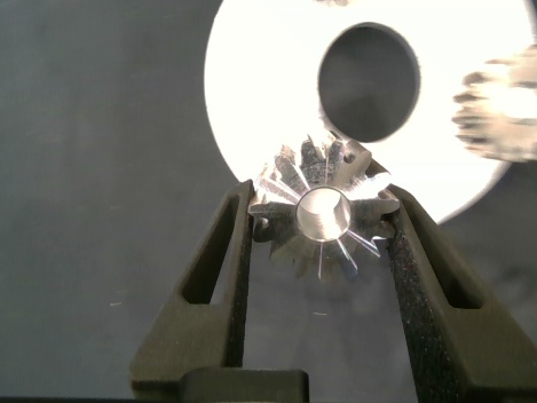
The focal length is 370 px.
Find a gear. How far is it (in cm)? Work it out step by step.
Pixel: (521, 99)
Endpoints: (524, 50), (524, 160)
Apparent size = 160 - 50 = 110 px
Actual size: about 4.4 cm
Depth = focal length * actual size / apparent size = 370 * 4.4 / 110 = 14.8 cm
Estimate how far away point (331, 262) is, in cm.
10.8
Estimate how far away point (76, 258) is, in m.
0.189
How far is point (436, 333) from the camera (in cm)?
7.6
